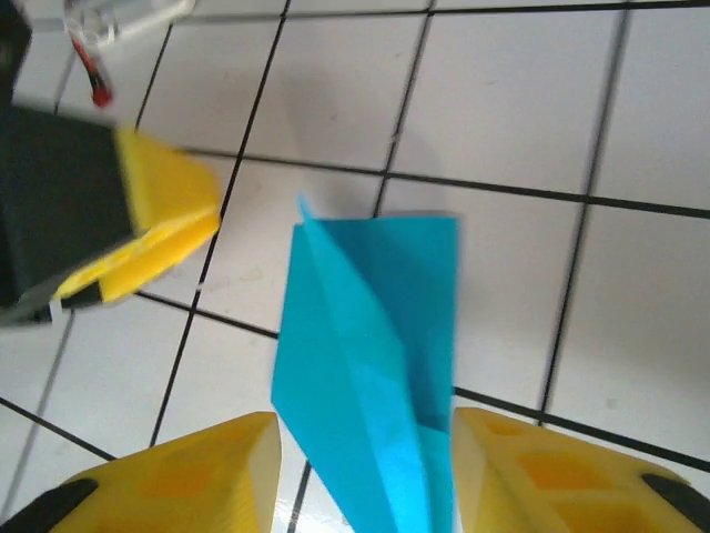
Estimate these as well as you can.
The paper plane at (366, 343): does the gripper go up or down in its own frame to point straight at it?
Down.

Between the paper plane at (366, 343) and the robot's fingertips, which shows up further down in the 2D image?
The robot's fingertips.

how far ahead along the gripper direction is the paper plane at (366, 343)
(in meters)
About 0.098 meters.

